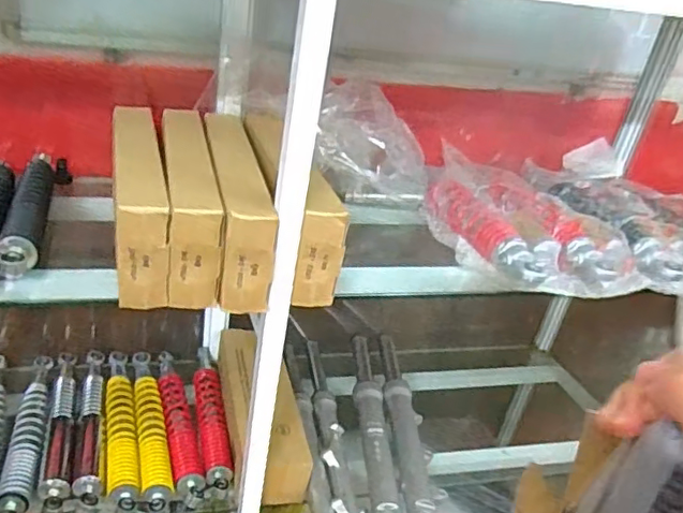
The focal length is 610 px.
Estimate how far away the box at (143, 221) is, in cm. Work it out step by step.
Opposite edges: (138, 108), (143, 310)
True size: about 25.8 cm
Apparent size = sqrt((143 - 138)^2 + (310 - 108)^2) = 202 px
Depth = focal length * true size / apparent size = 610 * 25.8 / 202 = 77.9 cm
